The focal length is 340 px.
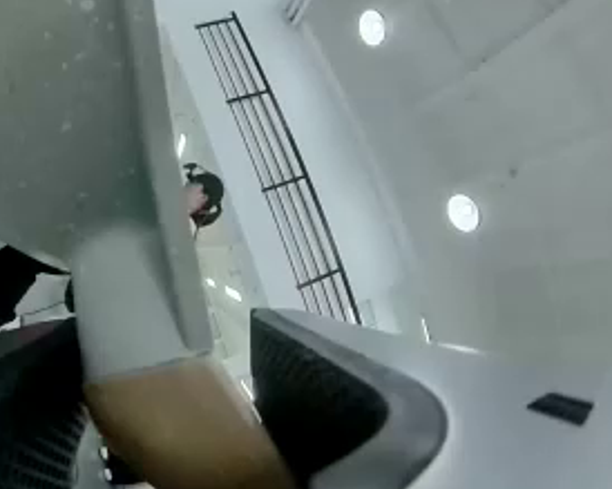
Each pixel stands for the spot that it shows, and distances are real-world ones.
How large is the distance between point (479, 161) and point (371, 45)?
2162mm

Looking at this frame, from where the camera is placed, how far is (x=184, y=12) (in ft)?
12.394

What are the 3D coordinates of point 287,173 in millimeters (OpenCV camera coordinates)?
(-229, -946, 4568)

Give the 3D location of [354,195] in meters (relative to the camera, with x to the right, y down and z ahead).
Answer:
(0.693, -0.678, 5.008)

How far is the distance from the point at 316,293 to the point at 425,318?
213.7 centimetres

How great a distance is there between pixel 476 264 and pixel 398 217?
128.6 centimetres

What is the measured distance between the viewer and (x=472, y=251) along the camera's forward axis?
16.544ft

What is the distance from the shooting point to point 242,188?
14.119 feet

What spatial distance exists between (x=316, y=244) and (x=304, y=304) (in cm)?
80.2

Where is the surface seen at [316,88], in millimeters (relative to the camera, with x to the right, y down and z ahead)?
(256, -2280, 4819)

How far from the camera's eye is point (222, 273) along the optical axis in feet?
16.718

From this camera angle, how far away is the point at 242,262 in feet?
15.187

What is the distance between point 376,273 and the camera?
5.184 m

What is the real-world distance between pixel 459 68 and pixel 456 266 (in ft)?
9.063

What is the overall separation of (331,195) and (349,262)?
0.949m

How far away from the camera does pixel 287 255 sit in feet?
15.016

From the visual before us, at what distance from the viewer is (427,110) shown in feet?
15.207

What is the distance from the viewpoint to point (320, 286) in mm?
4788
